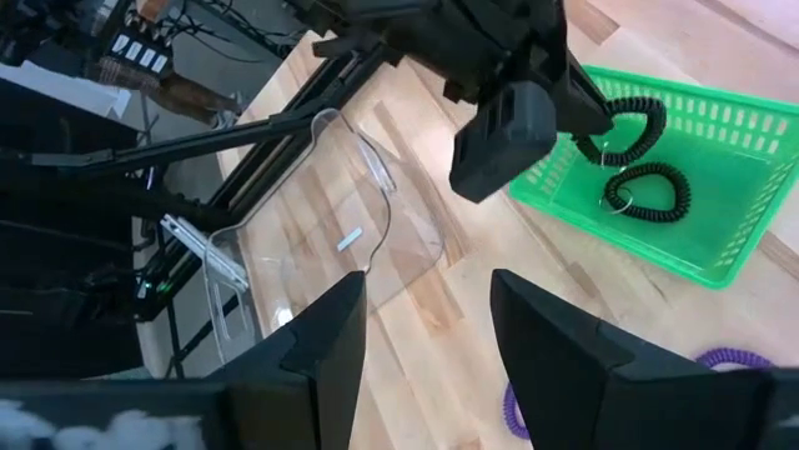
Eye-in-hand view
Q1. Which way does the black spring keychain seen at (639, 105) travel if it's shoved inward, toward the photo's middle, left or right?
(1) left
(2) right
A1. (1) left

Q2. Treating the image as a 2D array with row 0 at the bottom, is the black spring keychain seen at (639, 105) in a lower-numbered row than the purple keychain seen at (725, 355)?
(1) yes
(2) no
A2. (2) no

